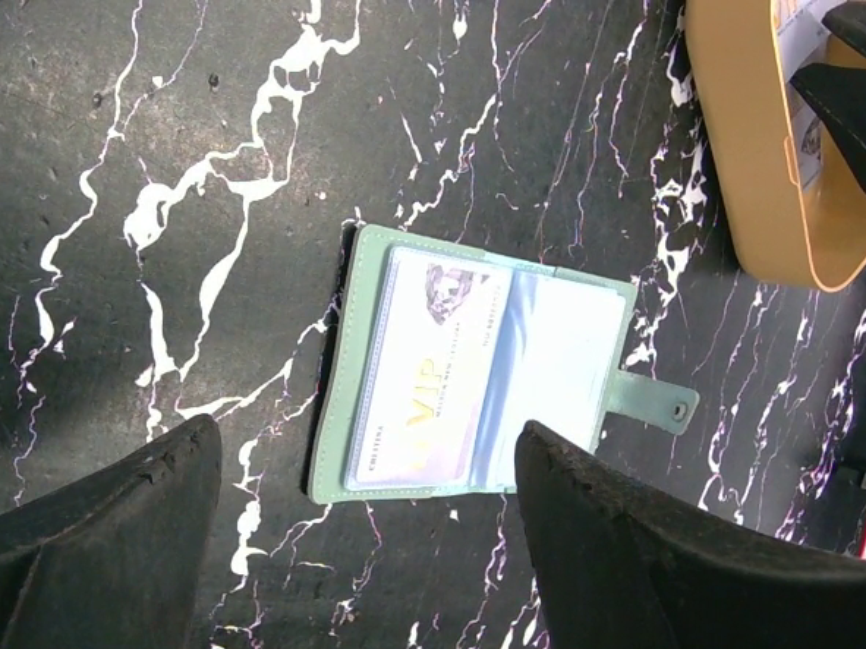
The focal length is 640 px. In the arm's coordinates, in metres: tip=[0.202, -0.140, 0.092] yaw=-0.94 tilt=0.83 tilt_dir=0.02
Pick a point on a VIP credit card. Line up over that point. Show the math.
VIP credit card: at (444, 293)
Spot straight below the gripper: (243, 364)
Offset right in the picture ≈ 0.077 m
Offset up in the picture ≈ 0.021 m
Picture right, in the arm's axes = (cos(yaw), sin(yaw)) = (cos(-0.94), sin(-0.94)) = (0.590, -0.808)
Picture up, in the arm's axes = (-sin(yaw), cos(yaw)) = (0.808, 0.590)
Move = offset right · picture right + offset up · picture up = 0.077 · (0.590, -0.808) + 0.021 · (0.808, 0.590) = (0.062, -0.050) m
New position = tip + move = (0.202, -0.140) + (0.062, -0.050) = (0.264, -0.190) m
Distance to move = √(0.062² + (-0.050)²) = 0.080 m
Lined up before moving (within 0.02 m)? 0.080 ≥ 0.02, so no
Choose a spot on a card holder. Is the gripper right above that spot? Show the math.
Card holder: at (415, 450)
Spot straight below the gripper: (243, 364)
Offset right in the picture ≈ 0.067 m
Offset up in the picture ≈ -0.041 m
Picture right, in the arm's axes = (cos(yaw), sin(yaw)) = (cos(-0.94), sin(-0.94)) = (0.590, -0.808)
Picture up, in the arm's axes = (-sin(yaw), cos(yaw)) = (0.808, 0.590)
Move = offset right · picture right + offset up · picture up = 0.067 · (0.590, -0.808) + (-0.041) · (0.808, 0.590) = (0.006, -0.078) m
New position = tip + move = (0.202, -0.140) + (0.006, -0.078) = (0.208, -0.218) m
Distance to move = √(0.006² + (-0.078)²) = 0.078 m
Lined up (within 0.02 m)? 0.078 ≥ 0.02, so no
